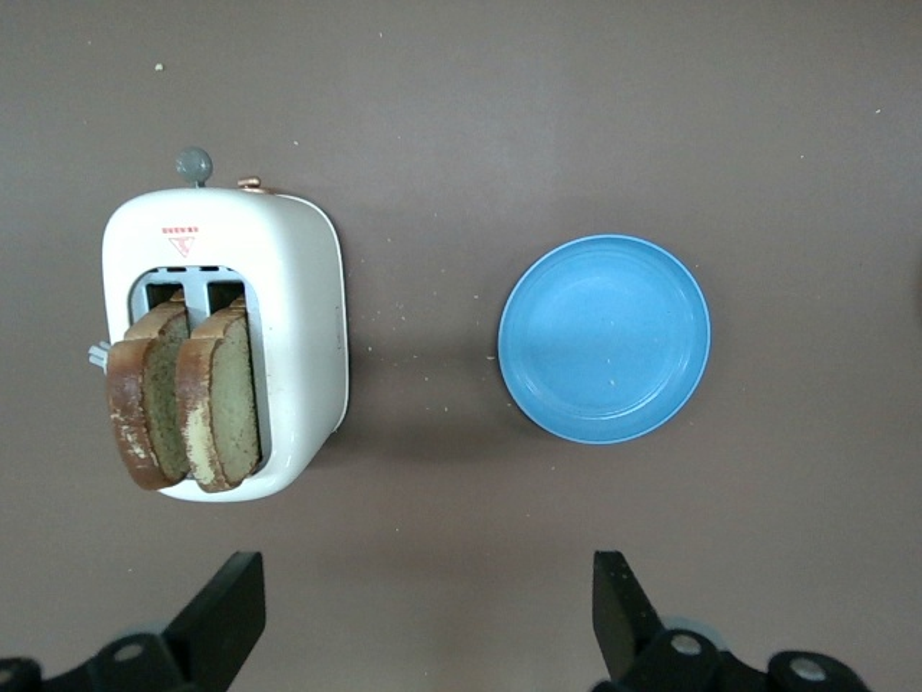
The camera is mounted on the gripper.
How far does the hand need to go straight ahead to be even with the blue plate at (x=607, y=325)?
approx. 0.377 m
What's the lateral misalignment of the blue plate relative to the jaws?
0.145 m right
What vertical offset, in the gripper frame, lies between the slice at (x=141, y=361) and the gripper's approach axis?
0.043 m up
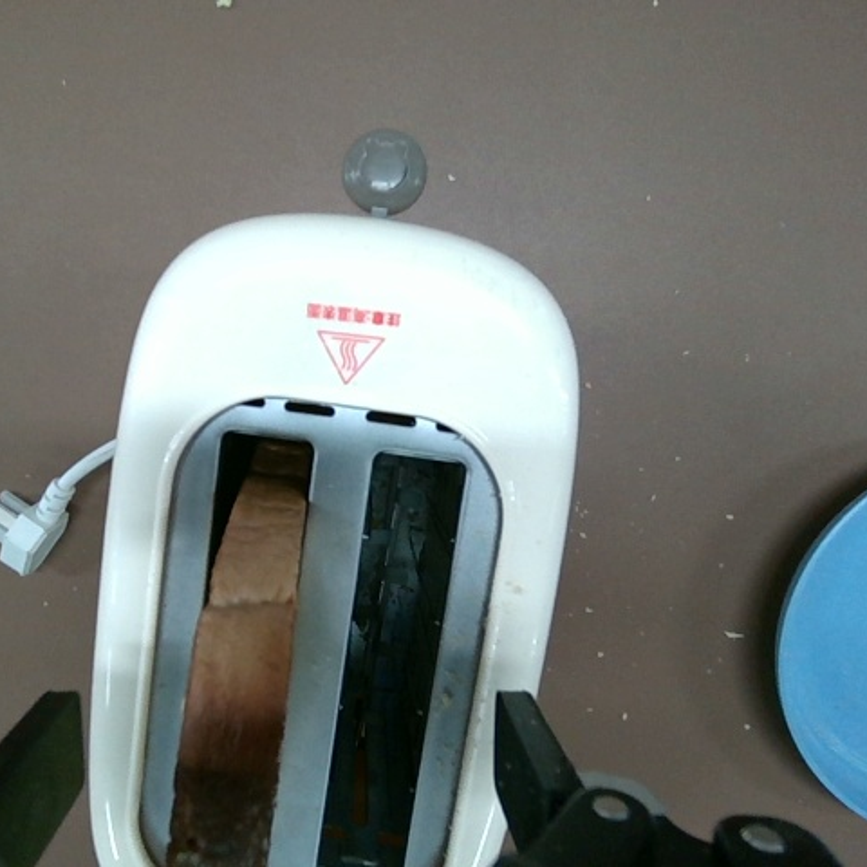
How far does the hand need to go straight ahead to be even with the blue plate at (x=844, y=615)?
approx. 0.175 m
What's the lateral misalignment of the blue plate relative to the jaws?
0.261 m right
